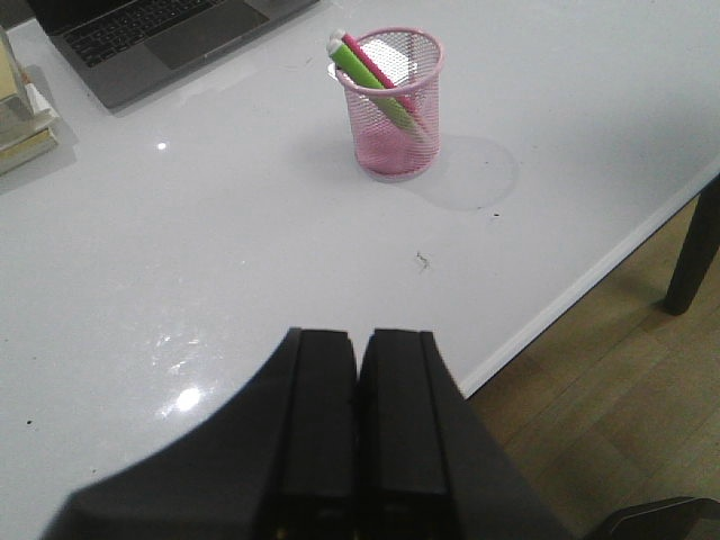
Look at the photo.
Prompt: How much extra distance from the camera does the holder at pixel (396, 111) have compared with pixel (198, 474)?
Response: 373mm

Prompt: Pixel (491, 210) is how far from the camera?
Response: 464mm

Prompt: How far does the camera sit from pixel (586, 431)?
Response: 1082mm

